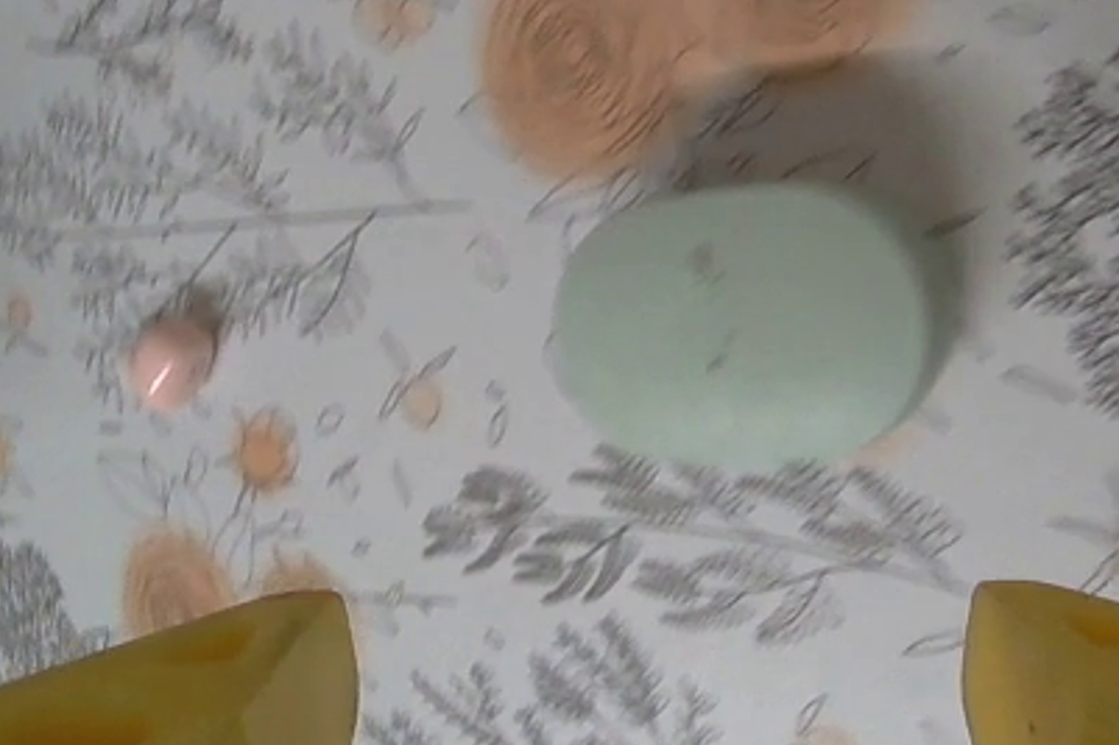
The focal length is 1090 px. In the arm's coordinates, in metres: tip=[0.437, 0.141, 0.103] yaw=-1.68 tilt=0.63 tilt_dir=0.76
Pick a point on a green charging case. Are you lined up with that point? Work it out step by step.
Green charging case: pixel (746, 322)
Going straight down, the gripper lands at: (925, 422)
Offset right in the picture: about -0.018 m
Offset up in the picture: about 0.018 m
Picture right, in the arm's axes = (cos(yaw), sin(yaw)) = (cos(-1.68), sin(-1.68)) = (-0.109, -0.994)
Picture up, in the arm's axes = (-sin(yaw), cos(yaw)) = (0.994, -0.109)
Move = offset right * picture right + offset up * picture up = -0.018 * (-0.109, -0.994) + 0.018 * (0.994, -0.109) = (0.020, 0.016) m
Target = tip + move = (0.437, 0.141) + (0.020, 0.016) = (0.457, 0.157) m
Distance to move = sqrt(0.020^2 + 0.016^2) = 0.026 m
Lined up (within 0.02 m)? 0.026 >= 0.02, so no
